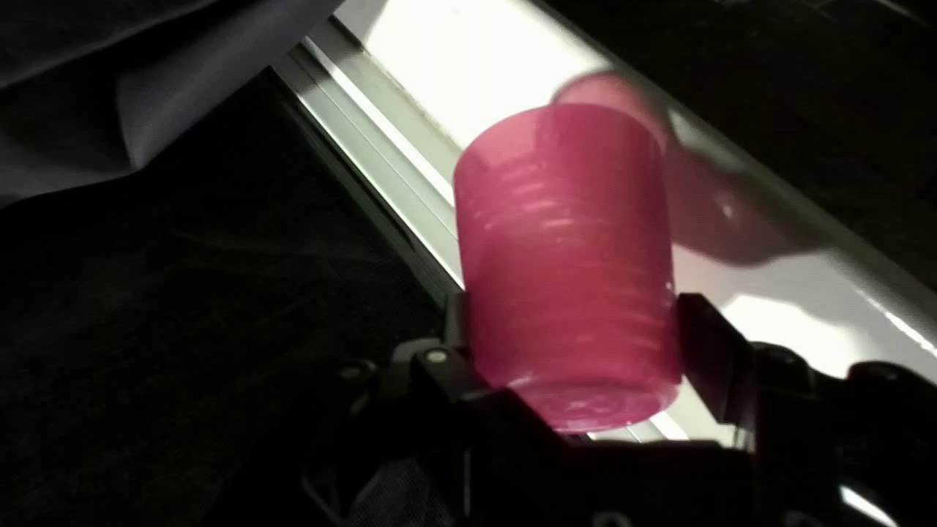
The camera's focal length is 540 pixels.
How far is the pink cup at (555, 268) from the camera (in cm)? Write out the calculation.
Actual size ~ 6.0 cm
Endpoints: (464, 276), (670, 260)
Size in the image = sqrt((670 - 464)**2 + (276 - 260)**2) = 207 px
Depth = focal length * actual size / size in the image = 540 * 6.0 / 207 = 15.7 cm
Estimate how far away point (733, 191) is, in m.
0.186
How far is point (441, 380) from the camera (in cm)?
11.1
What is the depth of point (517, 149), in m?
0.155
